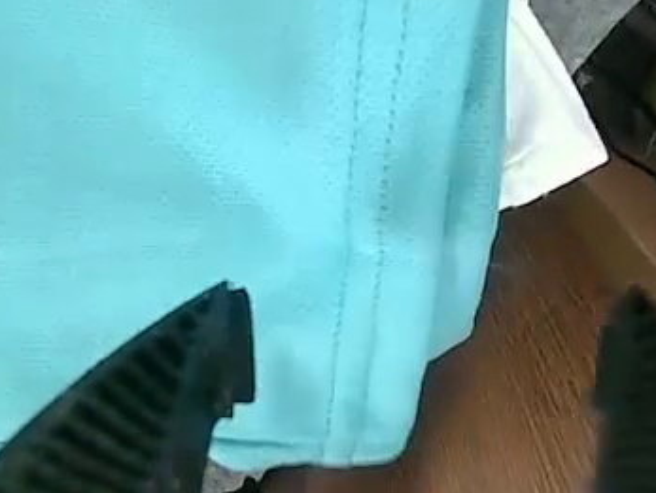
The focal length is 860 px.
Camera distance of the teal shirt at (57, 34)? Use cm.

14.6 centimeters

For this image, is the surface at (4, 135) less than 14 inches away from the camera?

yes

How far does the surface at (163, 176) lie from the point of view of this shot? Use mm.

157 millimeters

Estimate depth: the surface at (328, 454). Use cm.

18.3 centimeters

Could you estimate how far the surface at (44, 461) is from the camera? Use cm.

9.4 centimeters

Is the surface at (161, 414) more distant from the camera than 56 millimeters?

yes

